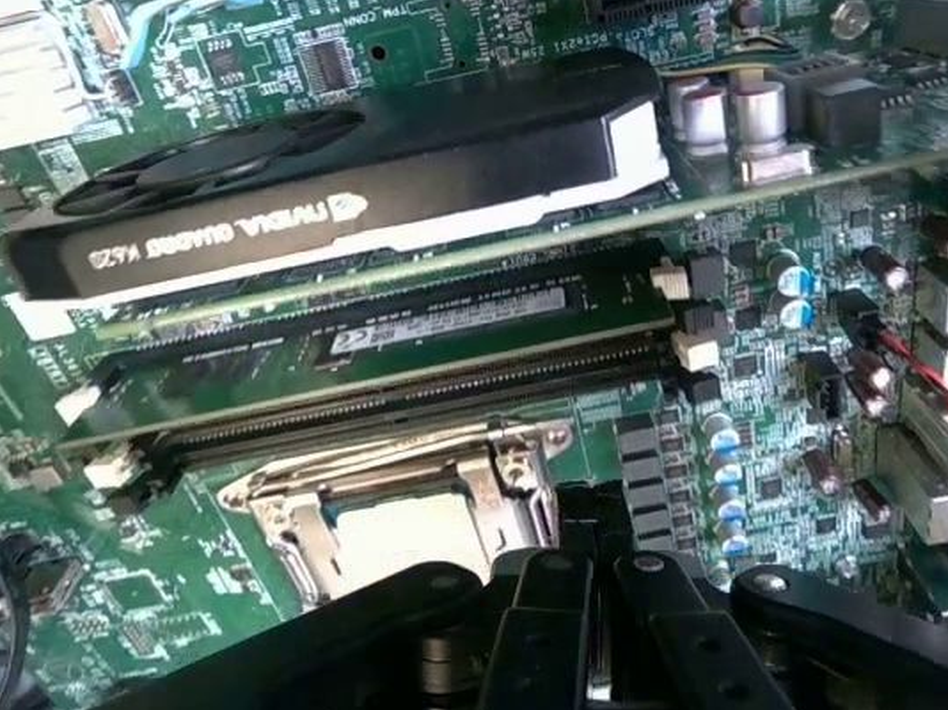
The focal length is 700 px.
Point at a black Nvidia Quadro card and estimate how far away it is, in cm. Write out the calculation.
Pixel: (471, 157)
Edges: (2, 253), (654, 120)
Span in the image = sqrt((654 - 2)^2 + (253 - 120)^2) = 665 px
Actual span ≈ 8.7 cm
Distance = focal length * actual span / span in the image = 700 * 8.7 / 665 = 9.2 cm
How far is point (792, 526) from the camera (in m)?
0.218
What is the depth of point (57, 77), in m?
0.136
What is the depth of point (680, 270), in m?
0.151
